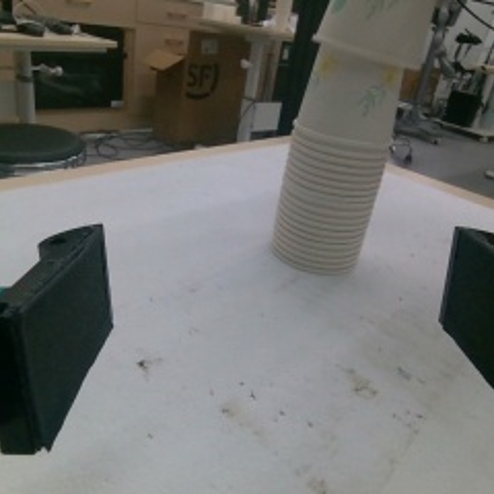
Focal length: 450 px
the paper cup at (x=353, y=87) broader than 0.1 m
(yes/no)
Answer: no
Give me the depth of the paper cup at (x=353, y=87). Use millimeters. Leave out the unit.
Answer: 284
